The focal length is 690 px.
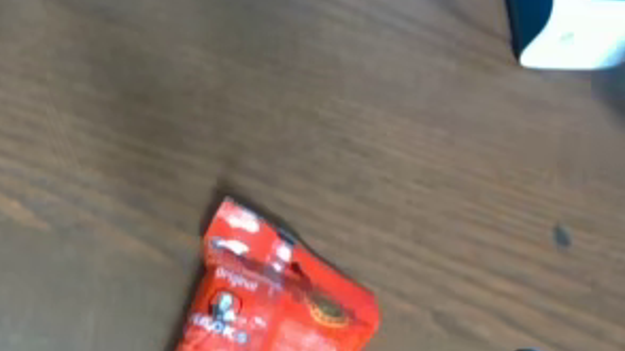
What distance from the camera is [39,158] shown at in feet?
1.31

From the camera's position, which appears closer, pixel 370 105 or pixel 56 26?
pixel 56 26

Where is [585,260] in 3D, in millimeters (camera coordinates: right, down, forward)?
(179, 56, 505)

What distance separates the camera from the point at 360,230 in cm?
45.7

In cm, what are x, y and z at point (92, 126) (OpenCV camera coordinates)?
(-13.8, -3.0, 41.6)

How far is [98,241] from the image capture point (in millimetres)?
401

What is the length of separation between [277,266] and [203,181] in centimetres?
7.2

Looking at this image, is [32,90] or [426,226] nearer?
[32,90]

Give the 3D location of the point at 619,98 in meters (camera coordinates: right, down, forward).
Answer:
(0.221, -0.057, 0.552)

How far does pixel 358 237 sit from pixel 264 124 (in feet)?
0.31

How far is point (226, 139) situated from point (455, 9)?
0.20 m

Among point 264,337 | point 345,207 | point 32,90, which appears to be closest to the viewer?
point 264,337

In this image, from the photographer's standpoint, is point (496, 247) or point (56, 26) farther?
point (496, 247)

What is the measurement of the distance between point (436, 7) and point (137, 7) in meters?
0.22

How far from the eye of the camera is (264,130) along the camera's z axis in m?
0.45

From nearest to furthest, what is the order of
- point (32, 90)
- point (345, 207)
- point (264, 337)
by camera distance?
point (264, 337), point (32, 90), point (345, 207)

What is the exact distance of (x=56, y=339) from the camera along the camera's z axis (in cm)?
37.9

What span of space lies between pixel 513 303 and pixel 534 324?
1.9cm

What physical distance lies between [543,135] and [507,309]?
0.423ft

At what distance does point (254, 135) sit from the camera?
1.478 ft

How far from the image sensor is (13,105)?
40.3cm

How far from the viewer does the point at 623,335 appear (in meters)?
0.50

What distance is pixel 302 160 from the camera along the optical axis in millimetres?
457
